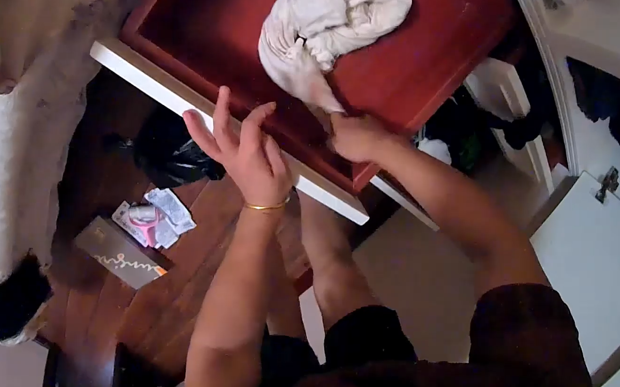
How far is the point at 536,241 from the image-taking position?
537mm

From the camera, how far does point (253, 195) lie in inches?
14.00

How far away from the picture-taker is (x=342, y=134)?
422 mm

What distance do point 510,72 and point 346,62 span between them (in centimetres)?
27.9

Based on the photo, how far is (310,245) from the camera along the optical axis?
709 mm

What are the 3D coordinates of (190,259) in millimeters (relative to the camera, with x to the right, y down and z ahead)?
(-500, 281, 1121)

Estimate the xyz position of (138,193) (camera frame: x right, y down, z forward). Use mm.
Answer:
(-583, 10, 862)

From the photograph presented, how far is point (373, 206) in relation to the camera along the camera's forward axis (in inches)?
40.68

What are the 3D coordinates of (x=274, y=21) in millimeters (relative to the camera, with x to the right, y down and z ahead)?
(-54, -248, 365)

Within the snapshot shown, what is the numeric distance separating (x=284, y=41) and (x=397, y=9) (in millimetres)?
175

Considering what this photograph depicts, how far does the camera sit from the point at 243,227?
0.345 meters

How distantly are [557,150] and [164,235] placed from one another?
1299 millimetres

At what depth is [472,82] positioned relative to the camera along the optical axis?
0.495 m

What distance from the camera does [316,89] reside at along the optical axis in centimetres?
43.8

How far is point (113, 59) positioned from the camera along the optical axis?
23.8cm

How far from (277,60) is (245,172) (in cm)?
18.6
